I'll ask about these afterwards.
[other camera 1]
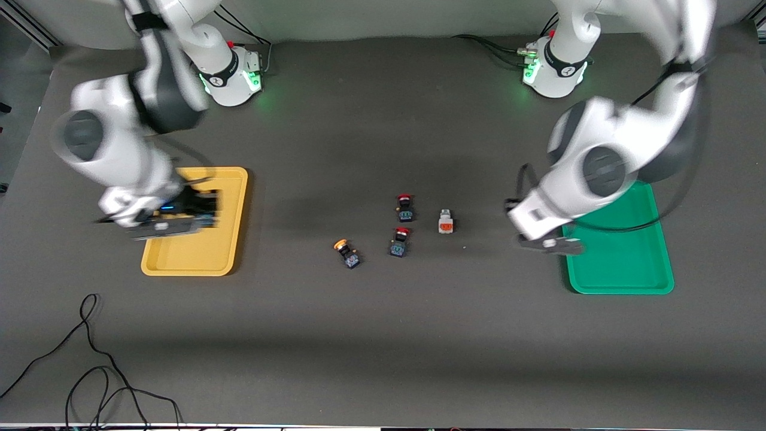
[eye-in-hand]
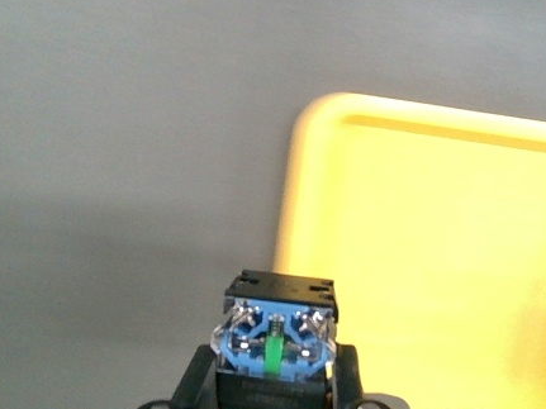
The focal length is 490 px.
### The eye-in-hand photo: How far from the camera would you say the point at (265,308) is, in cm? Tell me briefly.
Approximately 14.7 cm.

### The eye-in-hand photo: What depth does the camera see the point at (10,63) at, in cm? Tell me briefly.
Estimated at 38.9 cm.

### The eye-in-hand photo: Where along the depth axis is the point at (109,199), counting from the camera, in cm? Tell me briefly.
40.9 cm from the camera.

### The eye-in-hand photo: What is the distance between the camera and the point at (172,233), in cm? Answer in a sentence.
The depth is 41.3 cm.

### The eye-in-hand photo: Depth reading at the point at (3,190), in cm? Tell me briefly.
41.1 cm from the camera.

